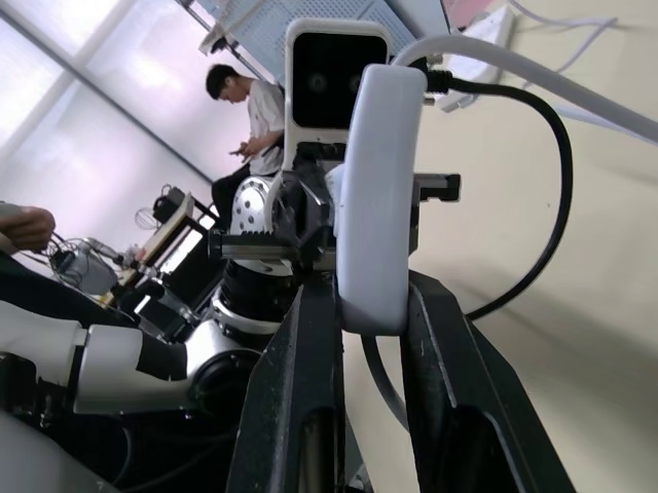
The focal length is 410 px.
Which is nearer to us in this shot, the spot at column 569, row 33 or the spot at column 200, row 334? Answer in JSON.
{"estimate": "spot at column 200, row 334"}
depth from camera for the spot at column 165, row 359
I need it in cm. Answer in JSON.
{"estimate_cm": 32.3}
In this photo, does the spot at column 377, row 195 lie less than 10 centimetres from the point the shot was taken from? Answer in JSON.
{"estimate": true}
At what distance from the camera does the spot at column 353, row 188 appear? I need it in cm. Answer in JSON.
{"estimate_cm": 8.1}
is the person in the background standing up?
No, the person in the background is sitting.
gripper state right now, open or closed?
Closed on a white object
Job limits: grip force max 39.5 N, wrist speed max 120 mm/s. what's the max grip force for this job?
39.5 N
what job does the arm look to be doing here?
It seems to be handling a long white plastic object near a cable-strewn pale table.
